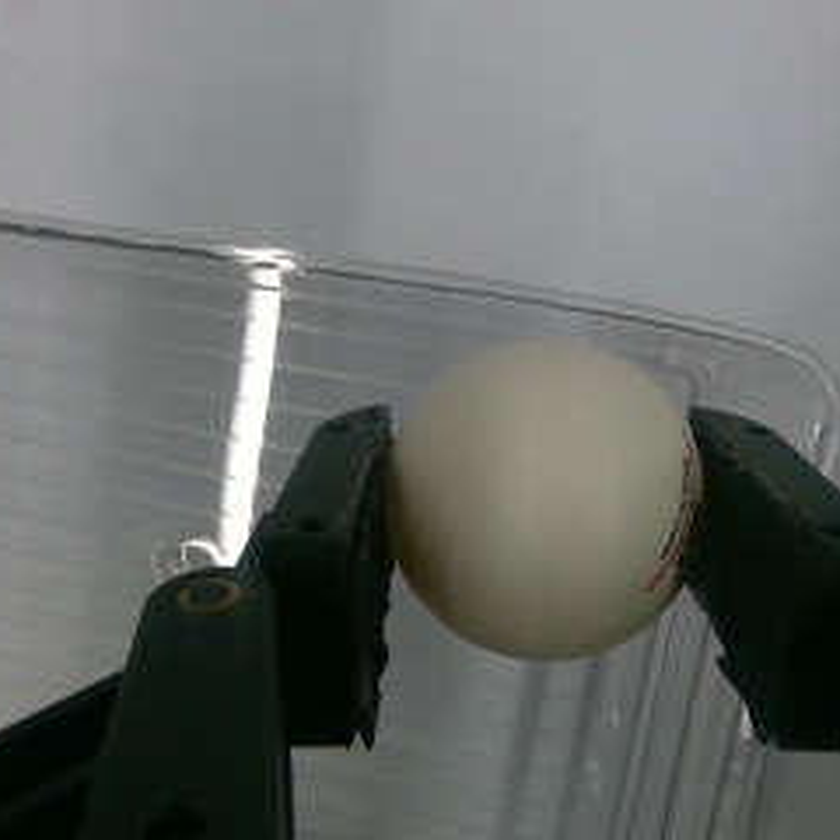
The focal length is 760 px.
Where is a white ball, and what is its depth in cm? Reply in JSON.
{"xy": [540, 456], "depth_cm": 7.6}
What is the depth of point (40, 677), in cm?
22.0
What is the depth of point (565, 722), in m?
0.206
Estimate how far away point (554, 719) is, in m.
0.206
